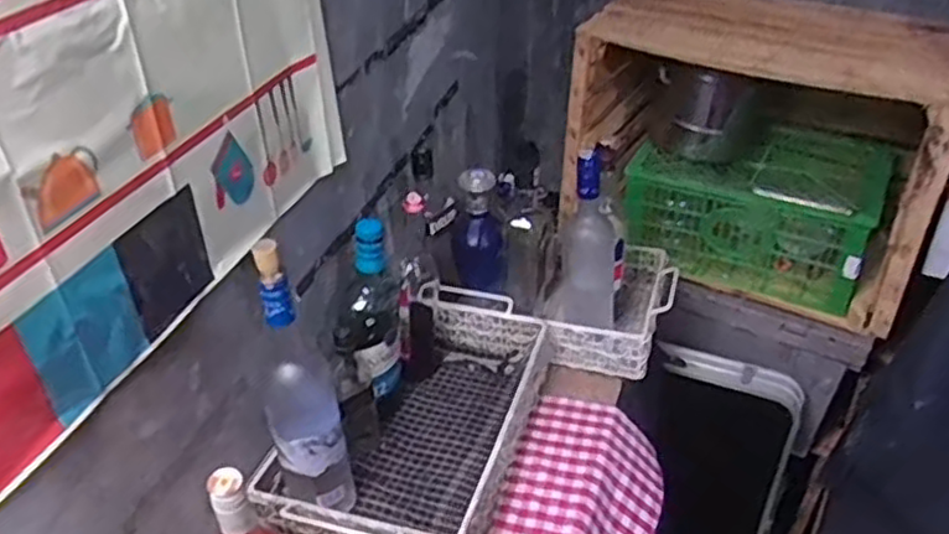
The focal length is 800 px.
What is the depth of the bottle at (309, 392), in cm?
84.2
